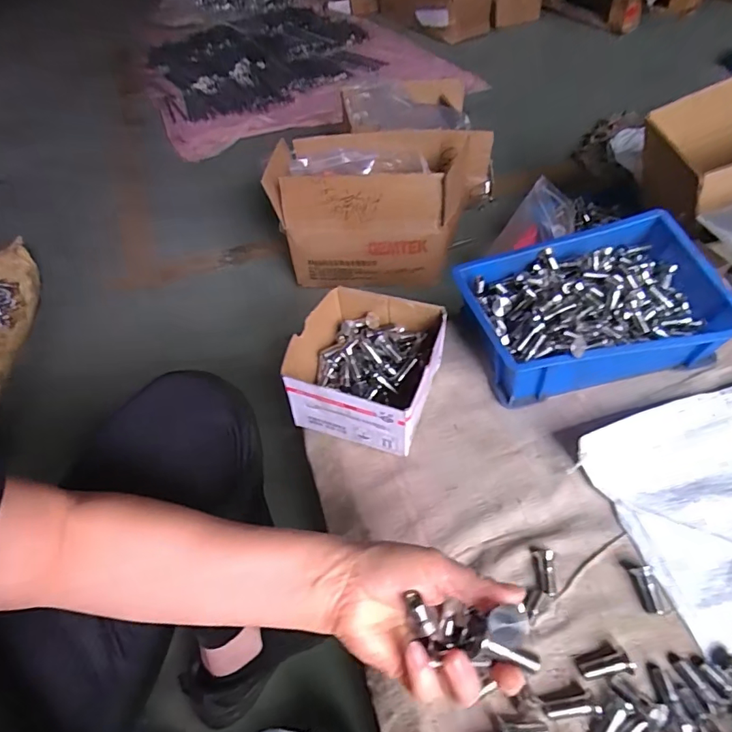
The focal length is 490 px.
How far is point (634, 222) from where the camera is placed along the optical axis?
564mm

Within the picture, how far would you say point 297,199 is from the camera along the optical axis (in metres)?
1.04

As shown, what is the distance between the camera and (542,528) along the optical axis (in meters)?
0.45

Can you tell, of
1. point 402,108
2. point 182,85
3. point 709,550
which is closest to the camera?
point 709,550

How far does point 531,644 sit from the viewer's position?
0.38m

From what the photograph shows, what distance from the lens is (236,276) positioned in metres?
1.36

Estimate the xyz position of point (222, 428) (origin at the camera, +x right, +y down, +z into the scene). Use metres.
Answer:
(-0.138, 0.060, 0.469)

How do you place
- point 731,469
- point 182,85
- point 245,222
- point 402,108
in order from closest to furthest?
point 731,469
point 402,108
point 245,222
point 182,85

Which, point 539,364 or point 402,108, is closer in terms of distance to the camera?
point 539,364

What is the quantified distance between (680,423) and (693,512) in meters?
0.10

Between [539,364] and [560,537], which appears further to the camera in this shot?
[539,364]

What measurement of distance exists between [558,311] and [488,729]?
1.239 ft

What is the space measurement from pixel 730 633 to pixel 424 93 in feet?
4.42

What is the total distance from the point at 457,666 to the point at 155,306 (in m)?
1.36

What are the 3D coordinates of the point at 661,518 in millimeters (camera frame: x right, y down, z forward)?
(266, 138, 439)

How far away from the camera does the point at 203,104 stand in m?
2.40

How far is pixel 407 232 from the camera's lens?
41.57 inches

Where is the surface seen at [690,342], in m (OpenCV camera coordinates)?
(0.320, -0.023, 0.481)

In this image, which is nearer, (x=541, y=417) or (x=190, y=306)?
(x=541, y=417)

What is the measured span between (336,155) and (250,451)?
0.85 metres

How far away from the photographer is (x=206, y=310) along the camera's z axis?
4.572 ft

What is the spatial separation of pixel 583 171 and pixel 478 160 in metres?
0.44

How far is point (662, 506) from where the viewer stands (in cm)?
44.7
